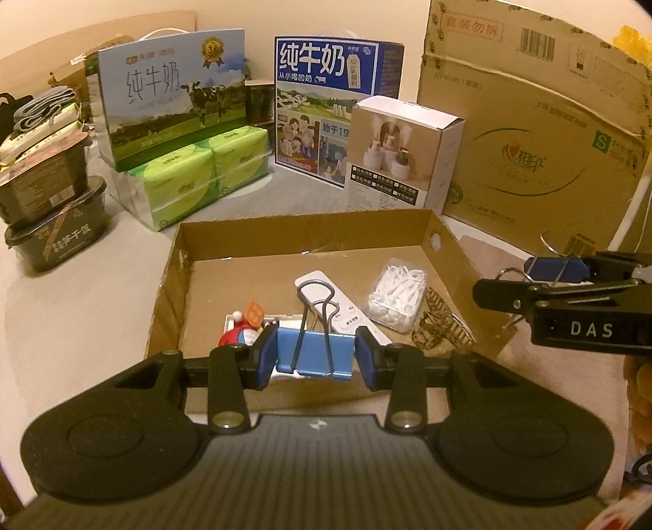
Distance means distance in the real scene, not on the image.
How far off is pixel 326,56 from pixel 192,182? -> 298 mm
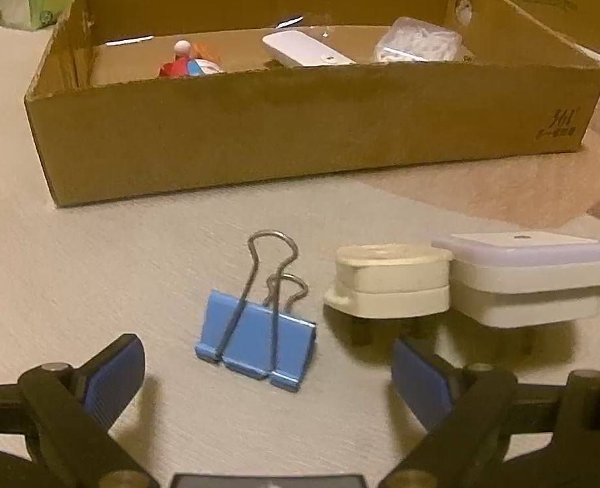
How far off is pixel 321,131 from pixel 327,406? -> 129 mm
